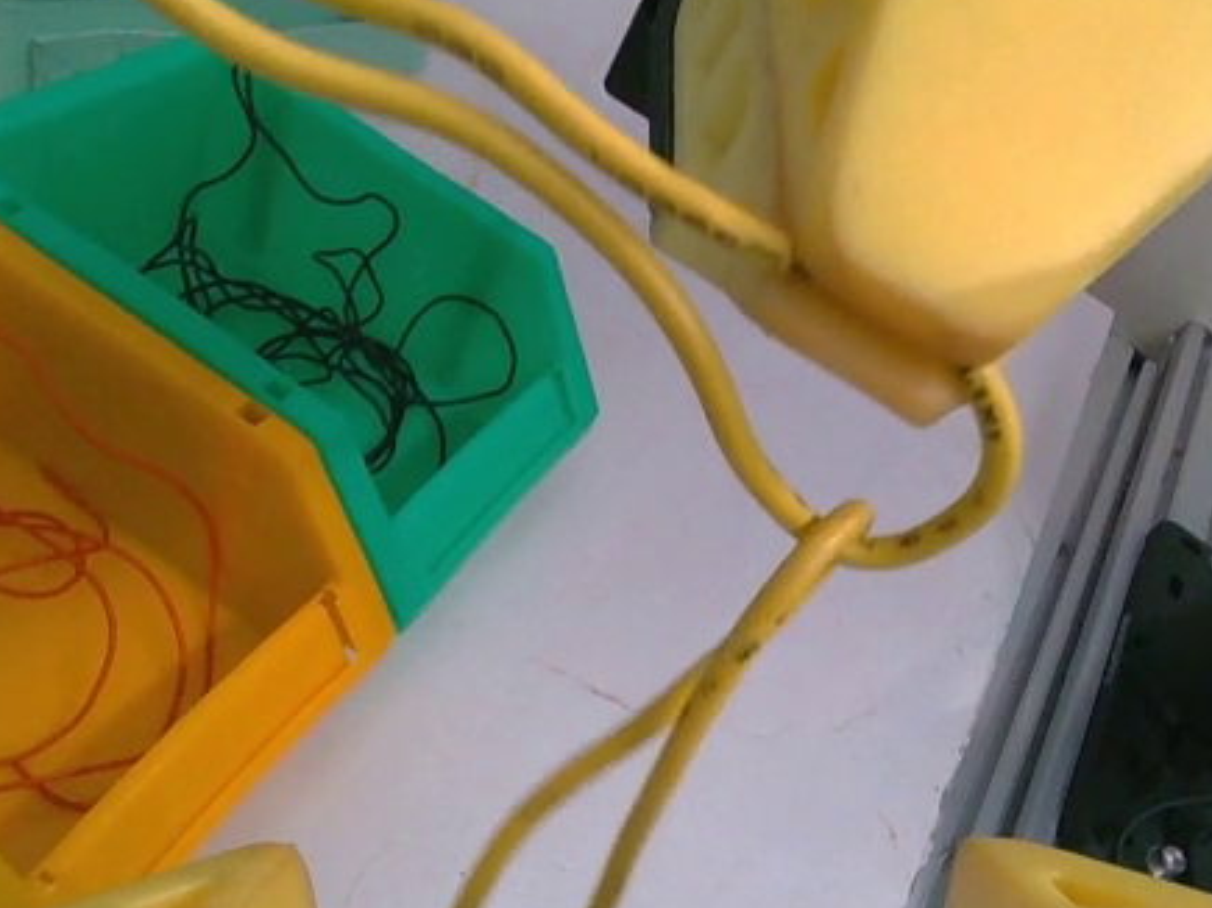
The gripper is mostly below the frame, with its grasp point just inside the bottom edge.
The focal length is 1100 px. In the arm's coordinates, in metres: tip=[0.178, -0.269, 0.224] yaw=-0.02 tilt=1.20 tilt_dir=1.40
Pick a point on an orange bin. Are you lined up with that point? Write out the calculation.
Orange bin: pixel (168, 611)
Where the gripper would land, going straight down: below the image
Gap right in the image ~ -0.066 m
Gap up in the image ~ 0.146 m
Image right, in the arm's axes = (cos(yaw), sin(yaw)) = (cos(-0.02), sin(-0.02)) = (1.000, -0.020)
Image up, in the arm's axes = (-sin(yaw), cos(yaw)) = (0.020, 1.000)
Move = gap right * image right + gap up * image up = -0.066 * (1.000, -0.020) + 0.146 * (0.020, 1.000) = (-0.063, 0.147) m
Goal = tip + move = (0.178, -0.269) + (-0.063, 0.147) = (0.115, -0.122) m
Length of the move = sqrt((-0.063)**2 + 0.147**2) = 0.160 m
Lined up (within 0.02 m)? 0.160 >= 0.02, so no
